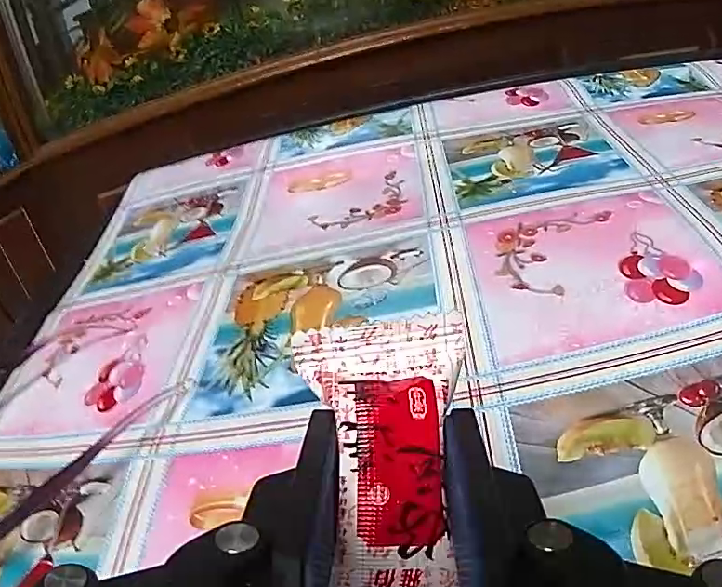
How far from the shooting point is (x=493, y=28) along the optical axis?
1122mm

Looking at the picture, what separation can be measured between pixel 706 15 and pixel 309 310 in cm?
135.5

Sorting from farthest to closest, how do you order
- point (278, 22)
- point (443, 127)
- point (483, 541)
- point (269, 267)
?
point (278, 22) → point (443, 127) → point (269, 267) → point (483, 541)

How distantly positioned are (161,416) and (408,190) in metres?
0.235

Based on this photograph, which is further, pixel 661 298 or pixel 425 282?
pixel 425 282

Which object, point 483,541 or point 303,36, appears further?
point 303,36

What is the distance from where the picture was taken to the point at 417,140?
47.0cm

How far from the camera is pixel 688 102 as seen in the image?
423 millimetres

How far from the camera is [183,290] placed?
36.7 cm

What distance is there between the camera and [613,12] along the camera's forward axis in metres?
1.100

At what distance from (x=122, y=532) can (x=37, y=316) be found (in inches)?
10.05

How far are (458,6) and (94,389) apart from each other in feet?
3.762

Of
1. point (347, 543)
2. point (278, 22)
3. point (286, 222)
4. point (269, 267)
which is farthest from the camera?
point (278, 22)

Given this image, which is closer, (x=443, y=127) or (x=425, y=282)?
(x=425, y=282)

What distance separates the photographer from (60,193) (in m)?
1.241

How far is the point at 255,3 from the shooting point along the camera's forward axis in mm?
1146

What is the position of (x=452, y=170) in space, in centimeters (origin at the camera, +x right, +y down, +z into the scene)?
(6.9, -9.2, 41.8)

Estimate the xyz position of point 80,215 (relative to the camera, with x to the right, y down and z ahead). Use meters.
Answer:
(-0.691, -0.186, 1.275)

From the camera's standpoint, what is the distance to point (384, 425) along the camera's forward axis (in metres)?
0.112

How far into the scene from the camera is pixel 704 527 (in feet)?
0.481

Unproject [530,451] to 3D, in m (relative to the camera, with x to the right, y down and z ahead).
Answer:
(0.061, 0.058, 0.196)

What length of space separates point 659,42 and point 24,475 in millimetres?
1432

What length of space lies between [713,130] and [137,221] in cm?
49.3
